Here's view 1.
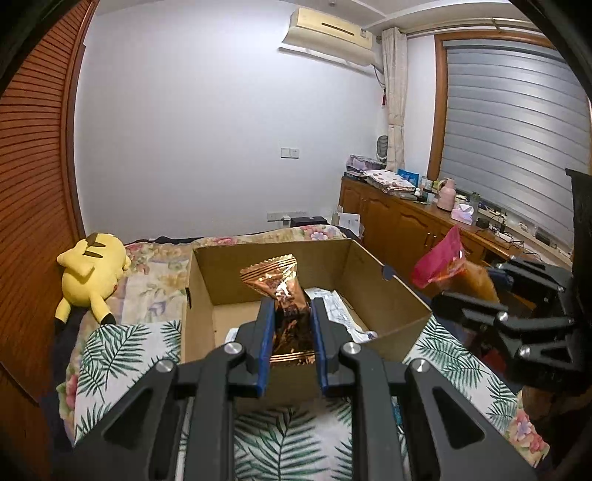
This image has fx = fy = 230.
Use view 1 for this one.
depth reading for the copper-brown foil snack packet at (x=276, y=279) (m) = 0.14
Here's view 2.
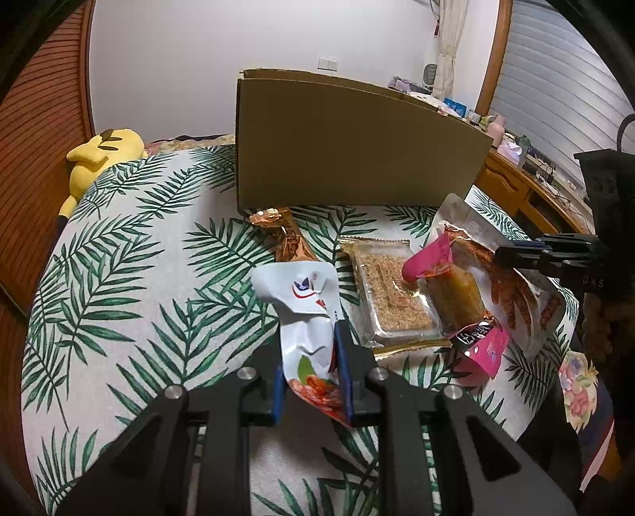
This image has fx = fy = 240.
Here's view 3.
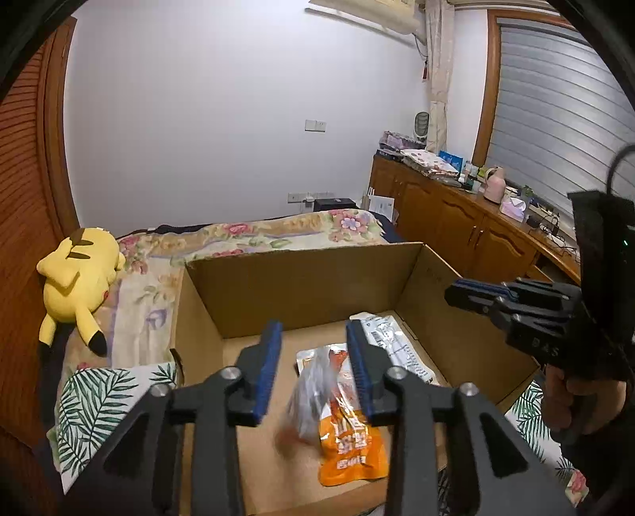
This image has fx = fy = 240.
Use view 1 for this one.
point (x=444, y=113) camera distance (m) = 1.38
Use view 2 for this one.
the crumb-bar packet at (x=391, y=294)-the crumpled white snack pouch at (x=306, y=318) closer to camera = crumpled white snack pouch
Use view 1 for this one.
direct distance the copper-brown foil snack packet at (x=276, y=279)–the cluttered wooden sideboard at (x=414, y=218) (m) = 1.61
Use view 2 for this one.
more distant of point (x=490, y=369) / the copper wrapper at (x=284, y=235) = copper wrapper at (x=284, y=235)
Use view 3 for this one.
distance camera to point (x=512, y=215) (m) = 1.07
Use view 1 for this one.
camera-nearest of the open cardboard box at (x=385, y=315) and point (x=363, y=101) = open cardboard box at (x=385, y=315)
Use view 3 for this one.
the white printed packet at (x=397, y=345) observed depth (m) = 0.30
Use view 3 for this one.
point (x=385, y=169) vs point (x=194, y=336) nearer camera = point (x=194, y=336)
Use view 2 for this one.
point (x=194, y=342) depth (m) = 0.13
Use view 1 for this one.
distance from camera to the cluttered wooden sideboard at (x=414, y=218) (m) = 1.46
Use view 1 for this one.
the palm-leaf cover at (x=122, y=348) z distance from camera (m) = 0.27
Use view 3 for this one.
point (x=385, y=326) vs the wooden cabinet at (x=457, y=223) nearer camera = point (x=385, y=326)
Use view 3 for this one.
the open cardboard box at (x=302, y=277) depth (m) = 0.28
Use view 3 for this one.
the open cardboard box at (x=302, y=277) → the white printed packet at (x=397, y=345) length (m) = 0.15
